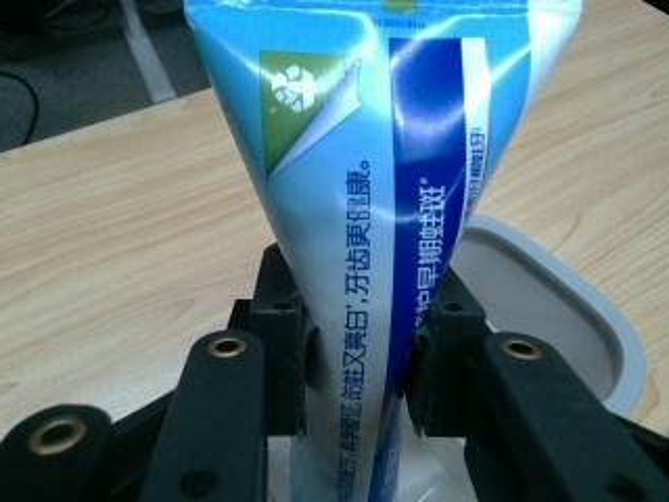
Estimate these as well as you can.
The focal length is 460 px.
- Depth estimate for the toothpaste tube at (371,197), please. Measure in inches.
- 2.8 inches
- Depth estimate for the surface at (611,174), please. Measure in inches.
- 13.3 inches
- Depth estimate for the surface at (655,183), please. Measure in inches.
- 13.3 inches
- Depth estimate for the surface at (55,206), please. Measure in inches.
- 11.2 inches
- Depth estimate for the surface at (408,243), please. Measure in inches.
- 3.0 inches
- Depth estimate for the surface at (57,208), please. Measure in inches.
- 11.1 inches
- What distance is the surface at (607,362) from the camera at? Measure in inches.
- 5.4 inches
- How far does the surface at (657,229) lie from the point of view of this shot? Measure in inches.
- 12.3 inches
